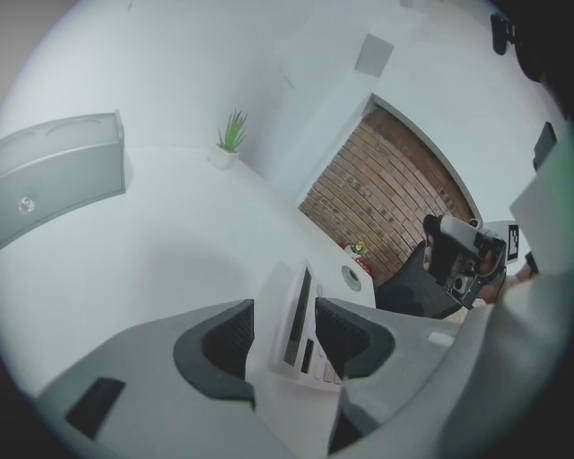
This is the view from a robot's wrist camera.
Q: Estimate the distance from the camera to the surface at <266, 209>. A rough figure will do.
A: Roughly 28 cm from the viewpoint.
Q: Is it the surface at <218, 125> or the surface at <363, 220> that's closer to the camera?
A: The surface at <218, 125>.
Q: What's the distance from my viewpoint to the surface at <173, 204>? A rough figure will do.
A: Roughly 16 cm from the viewpoint.
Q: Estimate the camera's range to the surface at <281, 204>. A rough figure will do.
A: The surface at <281, 204> sits about 34 cm away.
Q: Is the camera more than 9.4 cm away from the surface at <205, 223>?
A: yes
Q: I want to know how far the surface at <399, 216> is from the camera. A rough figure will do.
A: Depth: 80 cm.
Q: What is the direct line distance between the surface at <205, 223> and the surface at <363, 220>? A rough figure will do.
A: About 101 cm.
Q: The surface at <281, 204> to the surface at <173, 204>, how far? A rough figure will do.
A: Straight line: 23 cm.
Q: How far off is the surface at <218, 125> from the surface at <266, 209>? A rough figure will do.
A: Close to 29 cm.
